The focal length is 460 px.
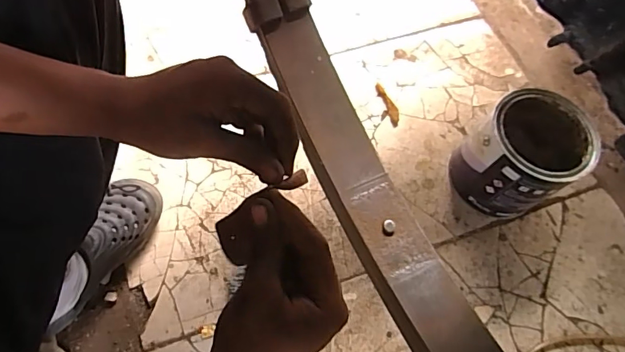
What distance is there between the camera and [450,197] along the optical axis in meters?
0.784

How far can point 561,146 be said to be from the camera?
0.740 metres

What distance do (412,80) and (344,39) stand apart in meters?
0.153

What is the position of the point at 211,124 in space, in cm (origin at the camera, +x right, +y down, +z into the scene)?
(-6.8, -3.5, 30.1)

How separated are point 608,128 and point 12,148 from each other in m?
0.953

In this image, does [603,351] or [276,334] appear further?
[603,351]

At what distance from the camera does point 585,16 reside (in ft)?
0.629

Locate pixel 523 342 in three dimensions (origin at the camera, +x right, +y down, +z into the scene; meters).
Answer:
(0.306, 0.244, 0.701)

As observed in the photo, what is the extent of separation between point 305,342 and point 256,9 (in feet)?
1.159

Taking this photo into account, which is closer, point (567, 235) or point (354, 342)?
point (354, 342)

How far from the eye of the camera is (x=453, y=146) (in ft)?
2.699

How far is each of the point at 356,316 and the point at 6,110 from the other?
0.541 meters

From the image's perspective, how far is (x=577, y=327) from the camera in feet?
2.348

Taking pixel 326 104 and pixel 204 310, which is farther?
pixel 204 310

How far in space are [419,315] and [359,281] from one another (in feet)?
0.856

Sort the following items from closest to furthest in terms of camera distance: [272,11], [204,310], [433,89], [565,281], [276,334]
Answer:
[276,334]
[272,11]
[204,310]
[565,281]
[433,89]

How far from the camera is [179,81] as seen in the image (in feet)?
0.991

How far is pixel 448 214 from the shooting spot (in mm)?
772

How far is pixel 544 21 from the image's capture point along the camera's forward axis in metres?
0.980

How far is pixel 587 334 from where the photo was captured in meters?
0.713

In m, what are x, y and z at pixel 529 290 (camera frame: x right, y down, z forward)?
(0.330, 0.176, 0.734)

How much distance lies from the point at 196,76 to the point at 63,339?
502mm

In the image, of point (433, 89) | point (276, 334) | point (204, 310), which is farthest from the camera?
point (433, 89)
